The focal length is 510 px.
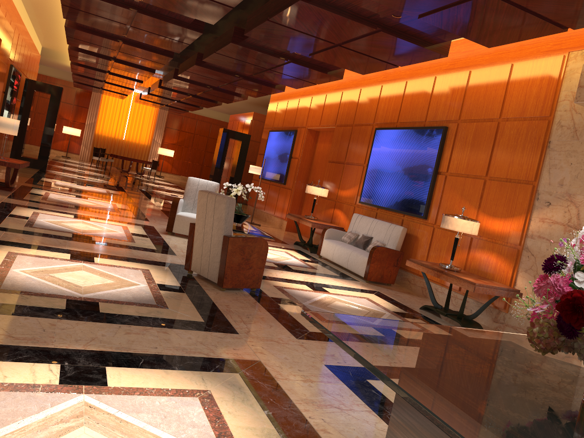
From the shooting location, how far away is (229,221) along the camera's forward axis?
16.9 ft

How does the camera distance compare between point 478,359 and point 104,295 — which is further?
point 104,295

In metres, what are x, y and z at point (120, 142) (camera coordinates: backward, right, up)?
(-26.39, -8.95, 2.92)

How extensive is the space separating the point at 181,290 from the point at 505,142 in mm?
4549

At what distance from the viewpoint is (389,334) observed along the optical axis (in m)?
2.00

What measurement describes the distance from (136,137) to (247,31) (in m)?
20.5

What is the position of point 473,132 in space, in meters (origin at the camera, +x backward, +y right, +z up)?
(-7.20, 2.59, 0.95)

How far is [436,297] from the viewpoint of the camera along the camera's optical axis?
24.0ft

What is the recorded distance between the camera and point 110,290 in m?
4.35

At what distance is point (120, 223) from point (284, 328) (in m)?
4.72

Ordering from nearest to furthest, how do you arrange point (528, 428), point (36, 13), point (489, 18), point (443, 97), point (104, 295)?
point (528, 428), point (104, 295), point (489, 18), point (443, 97), point (36, 13)

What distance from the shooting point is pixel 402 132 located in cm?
870

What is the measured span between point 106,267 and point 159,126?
2295cm

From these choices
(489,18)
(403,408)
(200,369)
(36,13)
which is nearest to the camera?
(403,408)

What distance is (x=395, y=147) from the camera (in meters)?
8.81

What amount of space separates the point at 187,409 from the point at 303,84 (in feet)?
28.5

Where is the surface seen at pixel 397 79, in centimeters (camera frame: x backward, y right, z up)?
(-930, 195, 219)

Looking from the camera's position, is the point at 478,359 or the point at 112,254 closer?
the point at 478,359

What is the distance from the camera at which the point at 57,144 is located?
2535 centimetres

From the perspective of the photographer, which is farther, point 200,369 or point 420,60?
point 420,60

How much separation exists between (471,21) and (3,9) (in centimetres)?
944

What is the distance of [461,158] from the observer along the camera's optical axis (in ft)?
24.0

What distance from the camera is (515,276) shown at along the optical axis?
6.12 m
